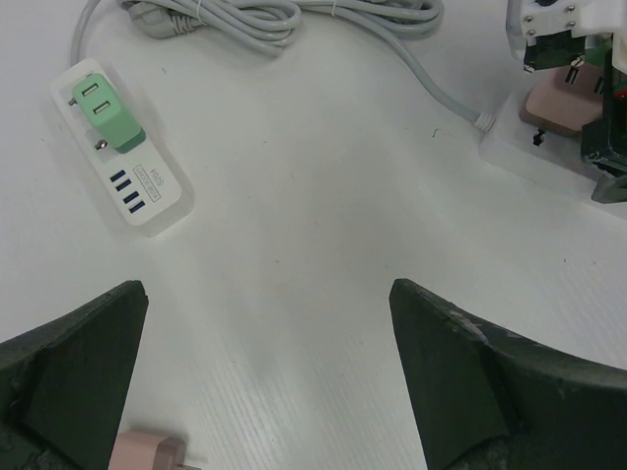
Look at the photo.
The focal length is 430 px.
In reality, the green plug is 2.5 centimeters wide.
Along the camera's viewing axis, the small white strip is 32.1 centimeters out.
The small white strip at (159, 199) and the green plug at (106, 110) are 7.1 centimeters apart.
